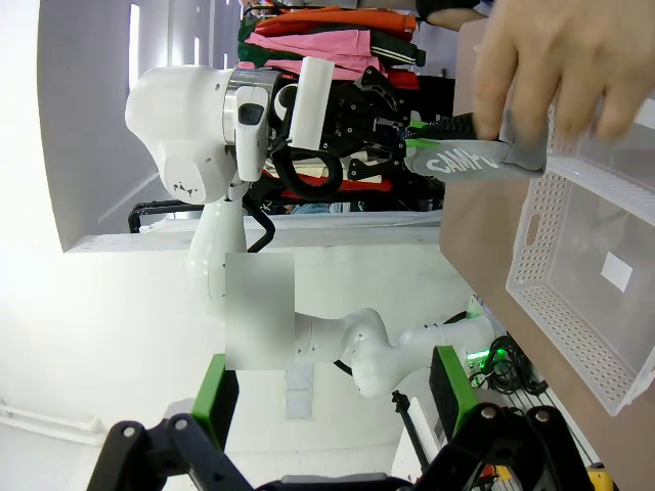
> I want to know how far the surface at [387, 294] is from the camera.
195 centimetres.
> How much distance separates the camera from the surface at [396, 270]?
190 centimetres.
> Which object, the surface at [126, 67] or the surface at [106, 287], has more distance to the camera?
The surface at [126, 67].
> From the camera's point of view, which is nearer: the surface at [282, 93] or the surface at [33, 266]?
The surface at [282, 93].
